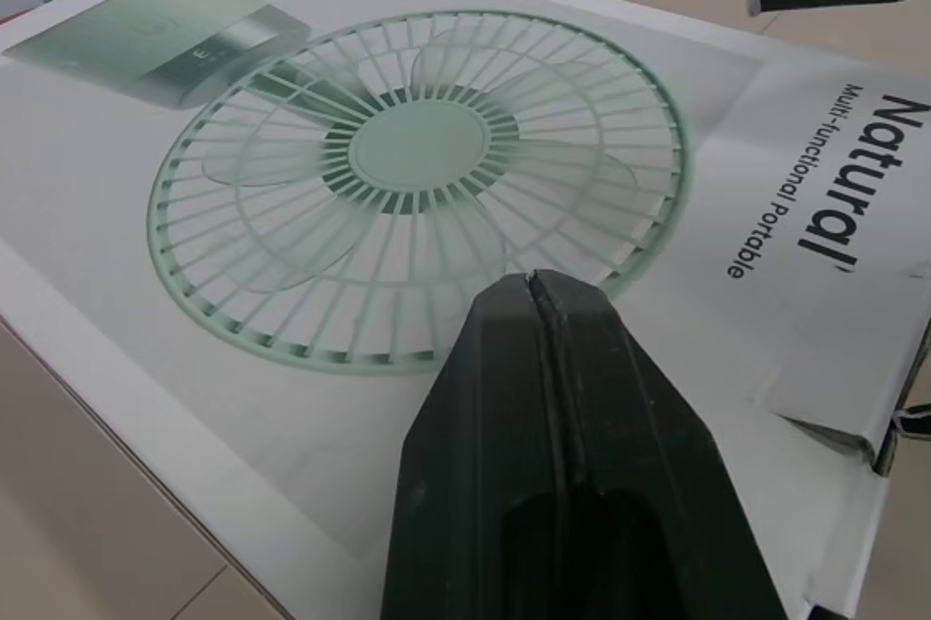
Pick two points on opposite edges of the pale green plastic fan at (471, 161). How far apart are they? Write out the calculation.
Real size ~ 10.8 cm
Opposite edges: (170, 290), (657, 83)
Apparent size = sqrt((657 - 170)**2 + (290 - 83)**2) = 529 px
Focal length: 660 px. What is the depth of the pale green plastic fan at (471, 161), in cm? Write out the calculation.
Depth = focal length * real size / apparent size = 660 * 10.8 / 529 = 13.5 cm
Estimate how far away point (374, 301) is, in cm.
11.2
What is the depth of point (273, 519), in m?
0.088
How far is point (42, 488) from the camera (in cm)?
18.2
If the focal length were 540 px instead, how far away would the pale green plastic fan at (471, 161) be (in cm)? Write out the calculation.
Depth = focal length * real size / apparent size = 540 * 10.8 / 529 = 11.0 cm
